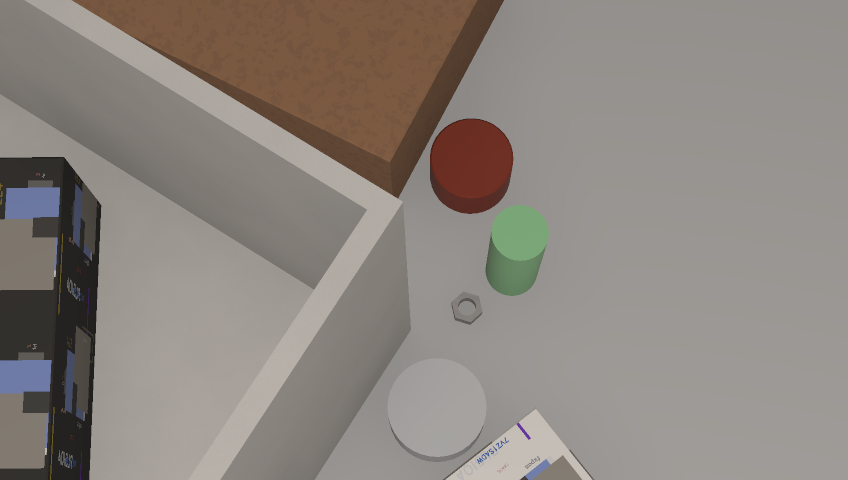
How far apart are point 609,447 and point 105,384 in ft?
0.76

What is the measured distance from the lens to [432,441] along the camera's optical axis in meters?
0.68

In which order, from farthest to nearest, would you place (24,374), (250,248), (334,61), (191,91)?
(250,248) → (334,61) → (24,374) → (191,91)

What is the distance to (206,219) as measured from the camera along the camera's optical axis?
0.71 m

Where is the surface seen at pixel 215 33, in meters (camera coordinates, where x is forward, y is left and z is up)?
(0.668, 0.090, 0.089)

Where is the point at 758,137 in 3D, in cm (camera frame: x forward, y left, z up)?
(73.2, -15.9, 4.9)

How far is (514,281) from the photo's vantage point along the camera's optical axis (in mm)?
684

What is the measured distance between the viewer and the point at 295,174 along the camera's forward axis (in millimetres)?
512

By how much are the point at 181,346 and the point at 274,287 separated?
5.0cm

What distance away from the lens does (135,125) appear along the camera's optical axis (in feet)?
1.98

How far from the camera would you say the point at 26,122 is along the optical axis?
0.73m

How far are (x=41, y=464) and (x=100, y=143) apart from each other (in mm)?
154

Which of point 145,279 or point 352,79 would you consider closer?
point 352,79

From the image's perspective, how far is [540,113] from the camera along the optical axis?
73.6 cm

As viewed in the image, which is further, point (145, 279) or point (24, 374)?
point (145, 279)

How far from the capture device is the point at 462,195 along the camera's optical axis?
2.284ft

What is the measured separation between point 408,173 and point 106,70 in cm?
20.9
